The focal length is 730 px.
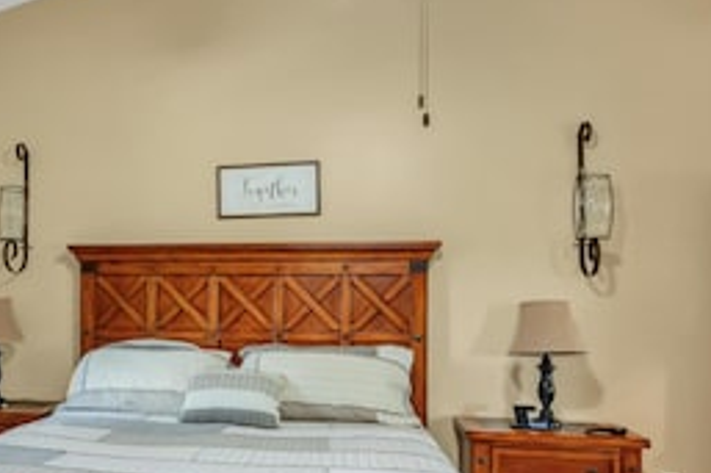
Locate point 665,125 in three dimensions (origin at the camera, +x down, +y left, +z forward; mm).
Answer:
(-530, -1491, 4211)

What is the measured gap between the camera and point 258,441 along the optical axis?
8.96 feet

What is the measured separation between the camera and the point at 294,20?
167 inches

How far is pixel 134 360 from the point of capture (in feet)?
11.4

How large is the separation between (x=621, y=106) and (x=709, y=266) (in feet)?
3.05

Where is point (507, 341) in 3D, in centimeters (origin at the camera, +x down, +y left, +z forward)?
(58, -75, 410)

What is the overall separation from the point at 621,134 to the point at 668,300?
88cm

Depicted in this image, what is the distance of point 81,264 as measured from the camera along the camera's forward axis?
13.3 ft

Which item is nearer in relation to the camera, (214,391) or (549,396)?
(214,391)

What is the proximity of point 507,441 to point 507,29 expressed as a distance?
84.8 inches

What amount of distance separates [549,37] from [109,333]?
2862 mm

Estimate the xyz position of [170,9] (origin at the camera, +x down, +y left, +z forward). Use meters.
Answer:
(-1.31, 1.12, 4.25)

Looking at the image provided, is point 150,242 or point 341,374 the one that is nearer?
point 341,374

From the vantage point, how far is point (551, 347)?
12.0 ft

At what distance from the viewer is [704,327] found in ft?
13.6

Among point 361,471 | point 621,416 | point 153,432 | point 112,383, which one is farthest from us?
point 621,416

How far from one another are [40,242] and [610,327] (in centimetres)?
321

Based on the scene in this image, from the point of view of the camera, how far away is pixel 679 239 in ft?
13.7

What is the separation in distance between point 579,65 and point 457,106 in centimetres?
63

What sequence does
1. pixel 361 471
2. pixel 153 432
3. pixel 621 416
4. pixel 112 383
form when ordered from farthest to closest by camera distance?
pixel 621 416
pixel 112 383
pixel 153 432
pixel 361 471

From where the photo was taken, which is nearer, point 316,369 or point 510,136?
point 316,369

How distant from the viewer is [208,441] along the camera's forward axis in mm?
2684

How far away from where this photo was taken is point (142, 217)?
13.6 ft
